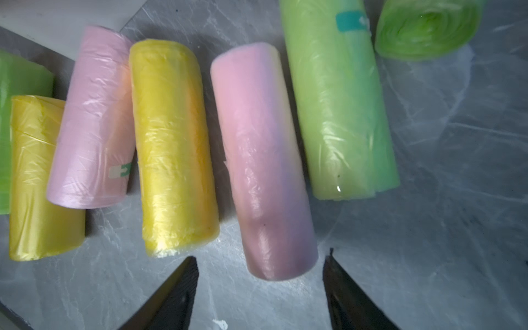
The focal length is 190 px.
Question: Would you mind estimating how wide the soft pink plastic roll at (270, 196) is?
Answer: 4.4 centimetres

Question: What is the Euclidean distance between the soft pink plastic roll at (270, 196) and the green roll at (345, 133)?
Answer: 5.1 centimetres

